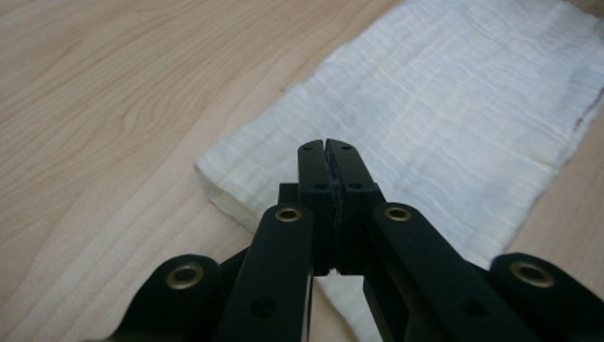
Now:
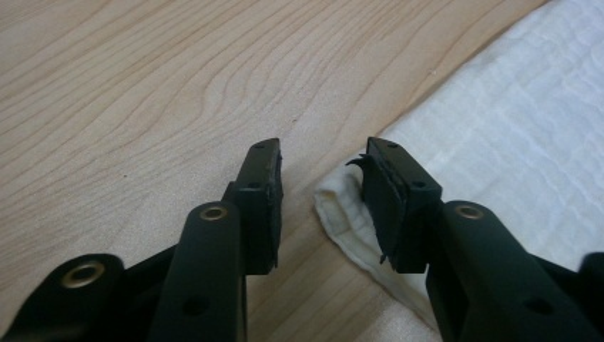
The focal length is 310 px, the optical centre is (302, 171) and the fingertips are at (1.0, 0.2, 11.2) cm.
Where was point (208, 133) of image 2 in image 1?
[126, 145]
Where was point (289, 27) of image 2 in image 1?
[184, 70]
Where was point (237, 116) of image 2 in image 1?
[146, 132]
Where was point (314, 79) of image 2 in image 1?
[200, 103]
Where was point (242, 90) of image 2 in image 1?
[150, 115]
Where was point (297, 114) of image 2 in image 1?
[188, 127]
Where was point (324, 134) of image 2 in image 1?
[206, 137]
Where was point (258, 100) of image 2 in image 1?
[161, 121]
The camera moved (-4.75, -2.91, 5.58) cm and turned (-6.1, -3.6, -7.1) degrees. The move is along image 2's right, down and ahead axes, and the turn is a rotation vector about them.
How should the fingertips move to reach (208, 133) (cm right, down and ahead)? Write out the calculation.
In image 1: (126, 145)
Lens distortion: small
Corrected for the turn = (126, 145) rotated by (6.1, 3.6, 7.1) degrees = (154, 93)
Shift in x = 154 - 208 = -54 px
Pixels from centre = 154 - 302 = -148 px
Depth = (focal length · move right - pixels from centre · move ahead) / shift = (310 · (-4.75) - (-148) · 5.58) / (-54) = (-1472.5 - (-825.84)) / (-54) = -646.66 / (-54) = 12.0 cm
Right of the camera = (x - centre x) · depth / focal length = (208 - 302) · 12.0 / 310 = -3.6 cm
Down from the camera = (y - centre y) · depth / focal length = (133 - 171) · 12.0 / 310 = -1.5 cm
Offset = (right, down, depth) - fingertips = (-3.6, -1.5, 12.0) - (1.0, 0.2, 11.2) = (-4.6, -1.7, 0.8) cm
Would the fingertips close on that exact spot? maybe
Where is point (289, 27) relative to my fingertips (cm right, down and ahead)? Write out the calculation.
In image 1: (184, 70)
Lens distortion: small
Corrected for the turn = (184, 70) rotated by (6.1, 3.6, 7.1) degrees = (217, 21)
Shift in x = 217 - 289 = -72 px
Pixels from centre = 217 - 302 = -85 px
Depth = (focal length · move right - pixels from centre · move ahead) / shift = (310 · (-4.75) - (-85) · 5.58) / (-72) = (-1472.5 - (-474.3)) / (-72) = -998.2 / (-72) = 13.9 cm
Right of the camera = (x - centre x) · depth / focal length = (289 - 302) · 13.9 / 310 = -0.6 cm
Down from the camera = (y - centre y) · depth / focal length = (27 - 171) · 13.9 / 310 = -6.5 cm
Offset = (right, down, depth) - fingertips = (-0.6, -6.5, 13.9) - (1.0, 0.2, 11.2) = (-1.6, -6.7, 2.7) cm
Would the fingertips close on that exact spot? no
